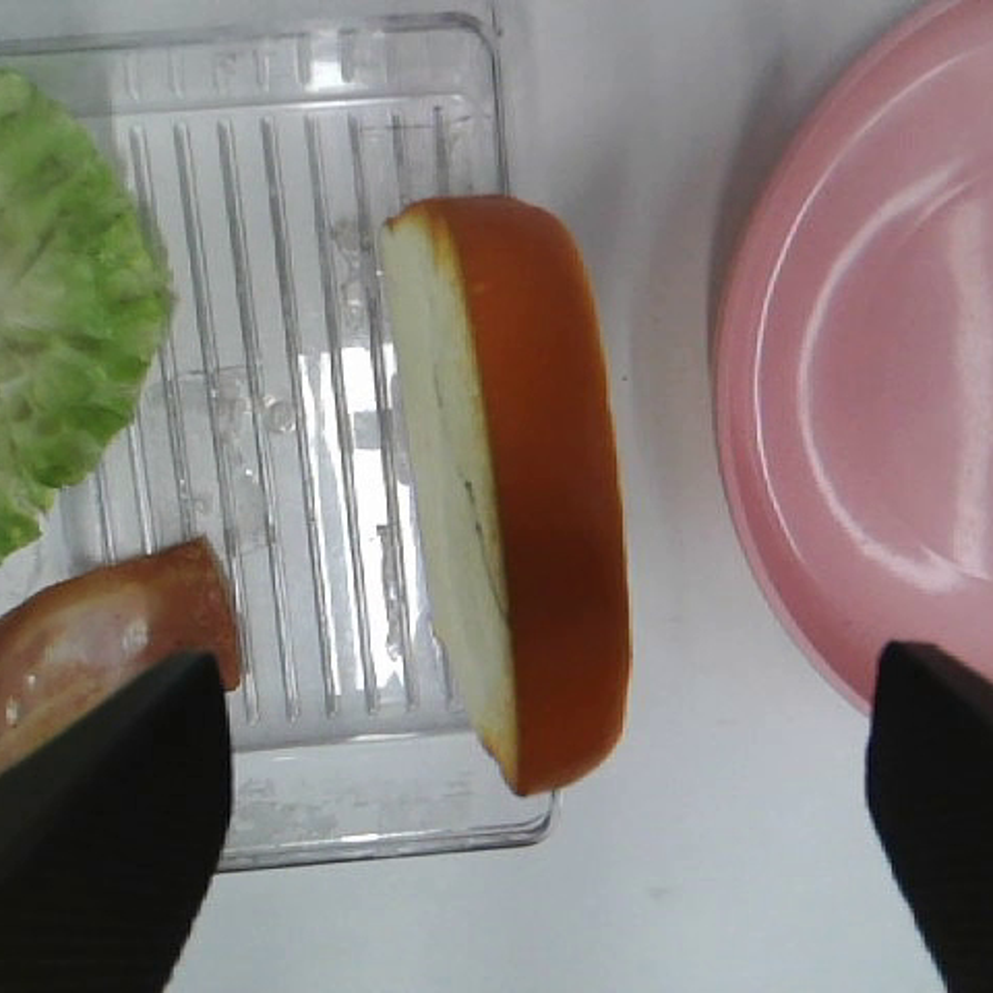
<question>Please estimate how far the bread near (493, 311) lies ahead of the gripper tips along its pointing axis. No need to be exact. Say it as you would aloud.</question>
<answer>Thirty-seven millimetres.</answer>
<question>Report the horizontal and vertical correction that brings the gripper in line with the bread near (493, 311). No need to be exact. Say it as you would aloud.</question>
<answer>Left by seven millimetres and up by forty-one millimetres.</answer>
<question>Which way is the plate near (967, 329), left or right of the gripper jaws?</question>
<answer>Right.</answer>
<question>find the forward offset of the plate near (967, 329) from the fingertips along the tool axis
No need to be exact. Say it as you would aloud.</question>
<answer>One hundred sixty-four millimetres.</answer>
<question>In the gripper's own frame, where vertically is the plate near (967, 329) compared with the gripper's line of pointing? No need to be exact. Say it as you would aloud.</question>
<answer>Up by six millimetres.</answer>
